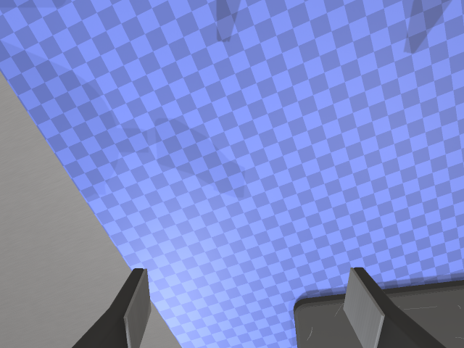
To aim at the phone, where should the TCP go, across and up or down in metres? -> right by 0.132 meters and down by 0.075 meters
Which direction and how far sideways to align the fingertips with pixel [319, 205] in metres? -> right by 0.054 meters
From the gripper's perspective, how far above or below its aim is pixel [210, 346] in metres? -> down by 0.133 meters
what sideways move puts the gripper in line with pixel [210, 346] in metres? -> left by 0.023 meters
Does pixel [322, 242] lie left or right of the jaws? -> right
